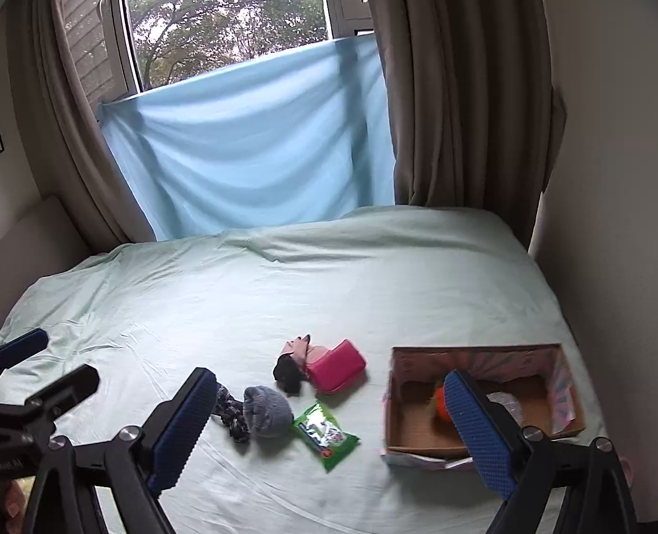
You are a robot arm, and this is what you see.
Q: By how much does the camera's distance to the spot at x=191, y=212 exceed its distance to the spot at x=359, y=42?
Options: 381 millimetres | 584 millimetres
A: 381 millimetres
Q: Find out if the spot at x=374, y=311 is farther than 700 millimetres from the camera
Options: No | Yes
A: No
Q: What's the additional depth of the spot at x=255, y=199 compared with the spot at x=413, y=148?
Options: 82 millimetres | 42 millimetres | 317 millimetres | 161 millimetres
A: 317 millimetres
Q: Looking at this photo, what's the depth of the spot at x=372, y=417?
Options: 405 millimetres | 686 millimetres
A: 405 millimetres
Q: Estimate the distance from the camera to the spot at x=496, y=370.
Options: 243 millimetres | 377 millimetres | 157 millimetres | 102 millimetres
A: 377 millimetres
